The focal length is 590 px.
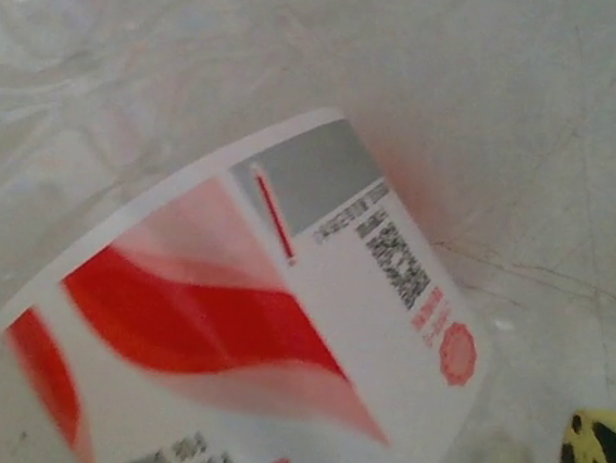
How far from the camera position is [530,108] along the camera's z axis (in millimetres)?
107

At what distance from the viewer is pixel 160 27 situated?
12.8 centimetres

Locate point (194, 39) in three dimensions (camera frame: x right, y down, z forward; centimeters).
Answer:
(-2.5, -4.2, 12.6)

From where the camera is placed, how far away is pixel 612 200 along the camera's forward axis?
10.6 centimetres

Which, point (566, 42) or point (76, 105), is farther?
point (76, 105)

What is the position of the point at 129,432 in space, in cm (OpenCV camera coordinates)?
(-2.3, 2.6, 7.4)

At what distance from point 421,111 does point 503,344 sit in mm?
49

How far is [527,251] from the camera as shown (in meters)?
0.114

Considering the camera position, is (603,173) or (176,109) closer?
(603,173)

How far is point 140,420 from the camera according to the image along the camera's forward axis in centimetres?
7.2

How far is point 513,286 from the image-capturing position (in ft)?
0.383

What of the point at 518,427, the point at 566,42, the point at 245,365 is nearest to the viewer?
the point at 245,365

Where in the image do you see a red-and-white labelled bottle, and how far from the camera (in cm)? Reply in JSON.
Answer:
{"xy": [249, 368], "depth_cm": 6.8}

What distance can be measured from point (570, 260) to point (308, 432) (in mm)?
67

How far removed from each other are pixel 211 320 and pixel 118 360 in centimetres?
1.4

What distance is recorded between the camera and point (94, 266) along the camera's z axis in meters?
0.069

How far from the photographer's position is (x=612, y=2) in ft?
0.321
